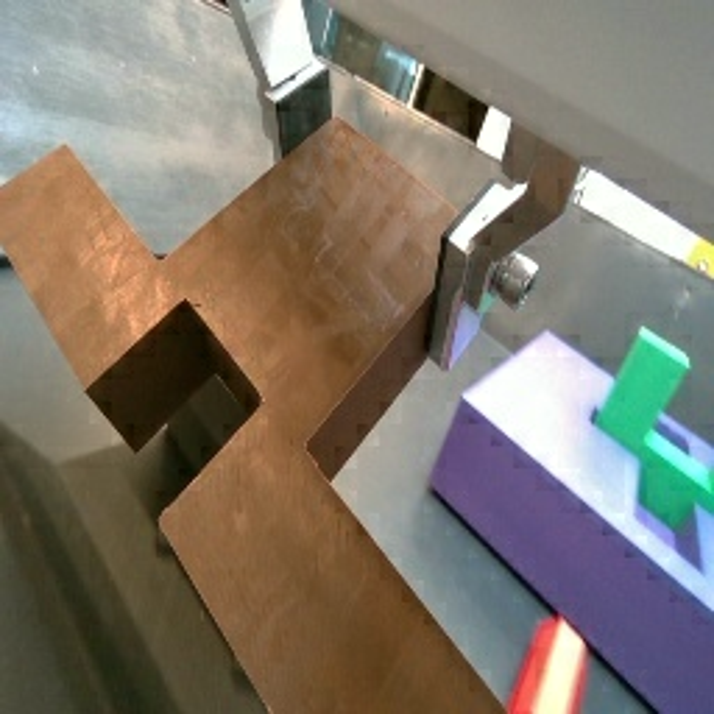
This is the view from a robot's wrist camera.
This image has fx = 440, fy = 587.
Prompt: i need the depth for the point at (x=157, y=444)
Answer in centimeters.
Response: 20.7 centimeters

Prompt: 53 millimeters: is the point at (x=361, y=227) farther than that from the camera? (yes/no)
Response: yes

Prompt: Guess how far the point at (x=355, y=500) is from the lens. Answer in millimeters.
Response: 244 millimeters

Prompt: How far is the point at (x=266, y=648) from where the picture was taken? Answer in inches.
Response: 3.3 inches

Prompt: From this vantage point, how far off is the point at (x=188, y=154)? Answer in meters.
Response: 0.382 meters

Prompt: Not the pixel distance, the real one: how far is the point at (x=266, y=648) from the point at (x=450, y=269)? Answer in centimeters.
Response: 7.9 centimeters

